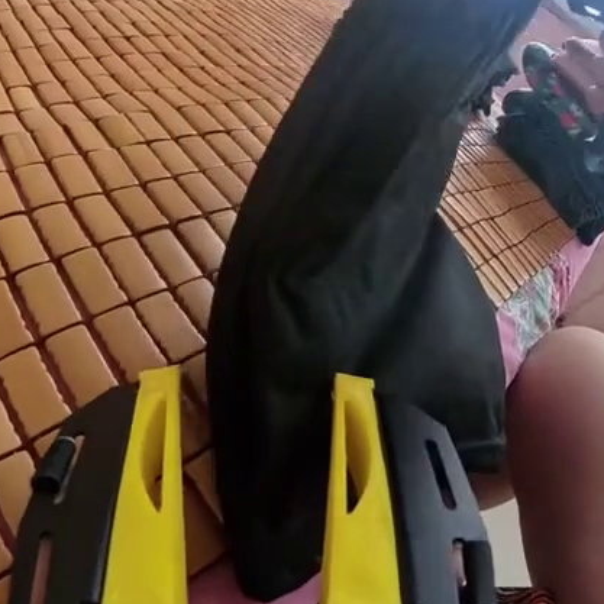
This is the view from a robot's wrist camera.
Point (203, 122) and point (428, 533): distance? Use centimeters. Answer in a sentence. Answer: The distance separating point (203, 122) and point (428, 533) is roughly 32.4 centimeters.
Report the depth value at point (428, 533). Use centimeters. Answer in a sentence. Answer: Along the camera's viewing axis, point (428, 533) is 7.0 centimeters out.
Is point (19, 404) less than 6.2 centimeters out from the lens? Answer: no
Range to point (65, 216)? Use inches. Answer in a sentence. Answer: Point (65, 216) is at a depth of 7.9 inches.
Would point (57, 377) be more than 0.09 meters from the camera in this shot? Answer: yes
